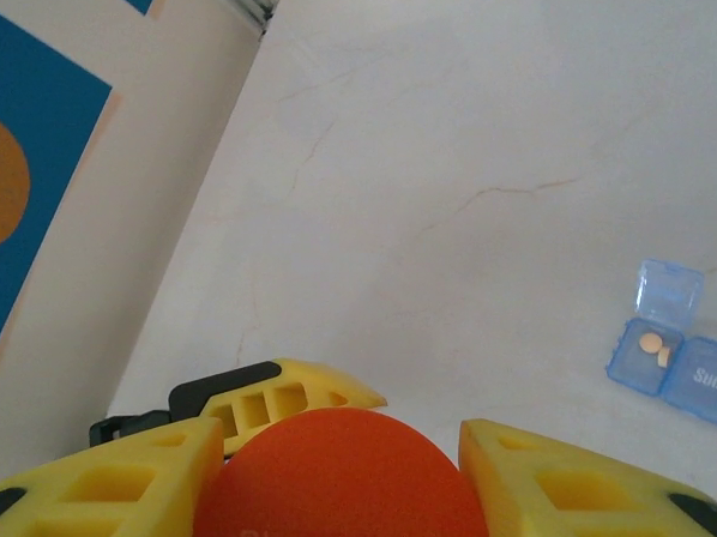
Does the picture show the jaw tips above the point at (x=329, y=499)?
Yes
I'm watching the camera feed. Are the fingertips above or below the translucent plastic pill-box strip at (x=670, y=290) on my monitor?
Below
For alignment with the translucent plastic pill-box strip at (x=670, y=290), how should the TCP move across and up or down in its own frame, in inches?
Right: 7.6 inches, then down: 2.4 inches
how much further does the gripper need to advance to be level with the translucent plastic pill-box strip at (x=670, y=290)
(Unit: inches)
Around 6.8 inches
